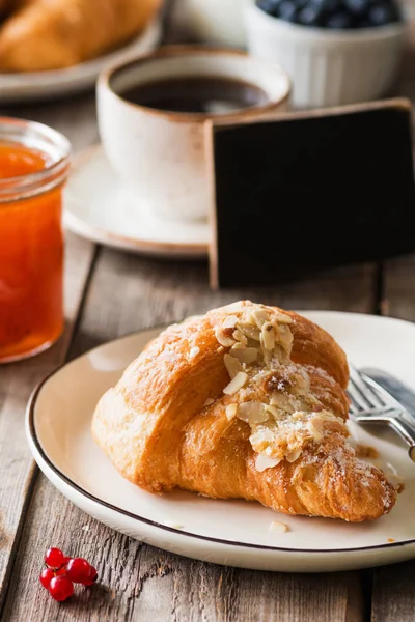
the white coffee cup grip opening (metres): 0.104
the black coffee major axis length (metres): 0.078
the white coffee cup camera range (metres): 0.741
